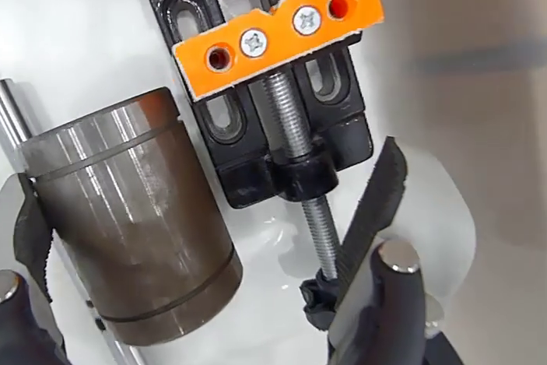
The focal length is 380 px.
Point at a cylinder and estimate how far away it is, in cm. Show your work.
Position in the image: (122, 188)
Edges: (91, 113), (183, 335)
Apparent span = sqrt((183 - 91)^2 + (335 - 113)^2) = 240 px
Physical span: about 7.4 cm
Distance from the camera = focal length * physical span / apparent span = 380 * 7.4 / 240 = 11.7 cm
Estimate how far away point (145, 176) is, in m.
0.111
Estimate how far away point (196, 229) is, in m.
0.121
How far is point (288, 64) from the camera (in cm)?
11.0
